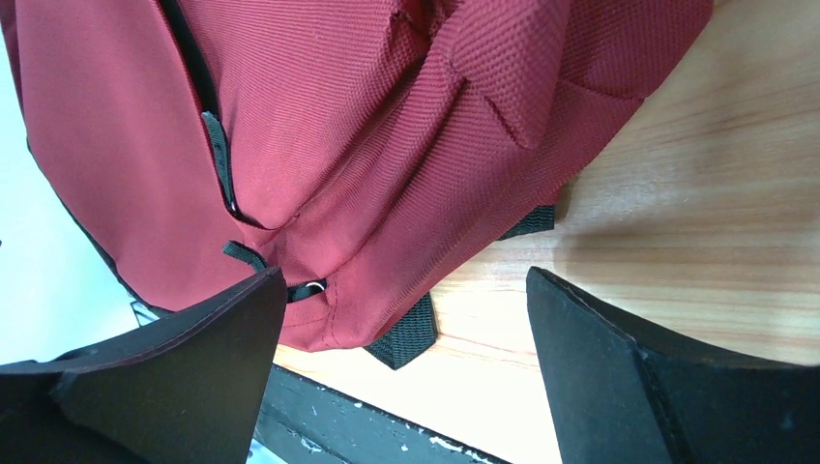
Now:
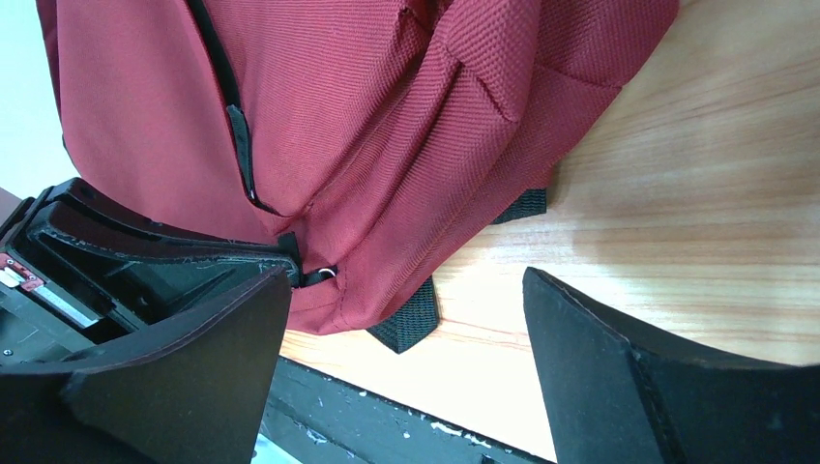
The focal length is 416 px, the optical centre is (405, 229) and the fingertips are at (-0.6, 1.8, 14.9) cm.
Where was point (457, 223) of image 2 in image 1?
[462, 238]
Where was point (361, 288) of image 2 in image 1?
[354, 307]
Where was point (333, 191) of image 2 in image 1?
[320, 204]
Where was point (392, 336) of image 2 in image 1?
[387, 351]
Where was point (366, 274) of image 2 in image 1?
[359, 288]
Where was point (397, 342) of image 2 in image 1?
[393, 358]
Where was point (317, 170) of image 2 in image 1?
[302, 183]
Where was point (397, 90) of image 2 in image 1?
[392, 102]
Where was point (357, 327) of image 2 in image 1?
[348, 346]
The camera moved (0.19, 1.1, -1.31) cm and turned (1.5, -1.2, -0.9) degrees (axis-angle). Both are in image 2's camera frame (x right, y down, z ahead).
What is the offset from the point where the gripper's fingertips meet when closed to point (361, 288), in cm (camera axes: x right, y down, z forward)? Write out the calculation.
Match in image 1: (354, 307)
Lens distortion: small
Without the rotation = (354, 307) rotated by (-1.5, 1.2, 0.9) degrees = (361, 317)
Parallax in y = 317 − 288 = 29 px
Pixels from centre = 317 − 229 = 88 px
Depth = (focal length × move down − pixels from centre × move ahead) / parallax = (416 × 1.1 − 88 × (-1.31)) / 29 = (457.6 − (-115.28)) / 29 = 572.88 / 29 = 19.8 cm
Right of the camera = (x − centre x) × depth / focal length = (361 − 405) × 19.8 / 416 = -2.1 cm
Down from the camera = (y − centre y) × depth / focal length = (288 − 229) × 19.8 / 416 = 2.8 cm
Offset = (right, down, depth) − fingertips = (-2.1, 2.8, 19.8) − (-0.6, 1.8, 14.9) = (-1.5, 1.0, 4.9) cm
If I closed now, would that point be between the fingertips? no
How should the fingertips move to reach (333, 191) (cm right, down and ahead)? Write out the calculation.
Match in image 1: (320, 204)
Lens distortion: small
Without the rotation = (320, 204) rotated by (-1.5, 1.2, 0.9) degrees = (329, 214)
Parallax in y = 214 − 191 = 23 px
Pixels from centre = 214 − 229 = -15 px
Depth = (focal length × move down − pixels from centre × move ahead) / parallax = (416 × 1.1 − (-15) × (-1.31)) / 23 = (457.6 − 19.65) / 23 = 437.95 / 23 = 19.0 cm
Right of the camera = (x − centre x) × depth / focal length = (333 − 405) × 19.0 / 416 = -3.3 cm
Down from the camera = (y − centre y) × depth / focal length = (191 − 229) × 19.0 / 416 = -1.7 cm
Offset = (right, down, depth) − fingertips = (-3.3, -1.7, 19.0) − (-0.6, 1.8, 14.9) = (-2.7, -3.5, 4.1) cm
If I closed now, would that point be between the fingertips? no
